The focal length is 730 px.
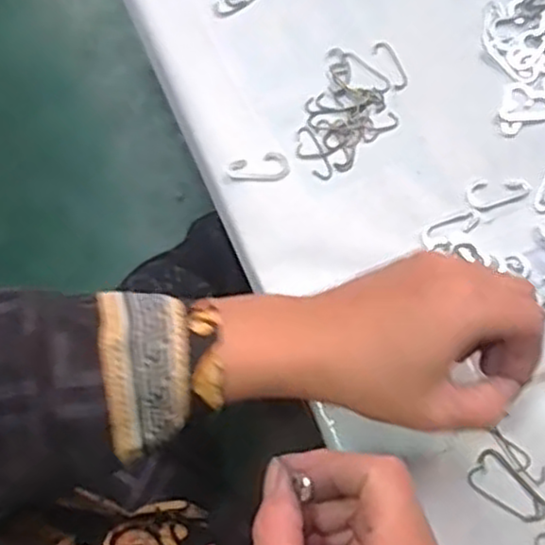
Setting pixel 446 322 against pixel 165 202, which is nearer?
pixel 446 322

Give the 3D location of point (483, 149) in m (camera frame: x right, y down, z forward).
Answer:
(0.129, -0.075, 0.436)

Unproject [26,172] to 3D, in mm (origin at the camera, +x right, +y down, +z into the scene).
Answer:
(-450, -185, 1352)

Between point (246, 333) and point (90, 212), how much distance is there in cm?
110.8

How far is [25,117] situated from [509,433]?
1.194 m

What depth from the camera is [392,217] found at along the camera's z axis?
42.6 centimetres

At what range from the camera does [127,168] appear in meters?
1.368

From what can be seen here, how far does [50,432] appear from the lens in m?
0.308

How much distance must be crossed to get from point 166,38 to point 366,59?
12.8 centimetres

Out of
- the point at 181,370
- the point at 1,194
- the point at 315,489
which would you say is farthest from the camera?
the point at 1,194

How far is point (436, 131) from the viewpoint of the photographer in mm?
442

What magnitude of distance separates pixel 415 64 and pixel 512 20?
71 mm

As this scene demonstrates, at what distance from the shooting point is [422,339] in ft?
0.991

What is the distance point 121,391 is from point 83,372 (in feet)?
0.057

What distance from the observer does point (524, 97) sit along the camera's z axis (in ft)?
1.454

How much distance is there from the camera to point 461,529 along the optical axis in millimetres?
383

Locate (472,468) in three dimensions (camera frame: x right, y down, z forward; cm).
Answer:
(10.7, 10.5, 39.0)

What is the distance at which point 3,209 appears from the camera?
1.355m

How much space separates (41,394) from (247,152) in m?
0.198

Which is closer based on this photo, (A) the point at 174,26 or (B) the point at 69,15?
(A) the point at 174,26

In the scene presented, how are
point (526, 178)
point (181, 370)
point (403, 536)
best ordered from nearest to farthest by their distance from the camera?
point (403, 536) < point (181, 370) < point (526, 178)

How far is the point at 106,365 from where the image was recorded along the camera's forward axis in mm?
306

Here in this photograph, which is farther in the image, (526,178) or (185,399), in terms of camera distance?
(526,178)
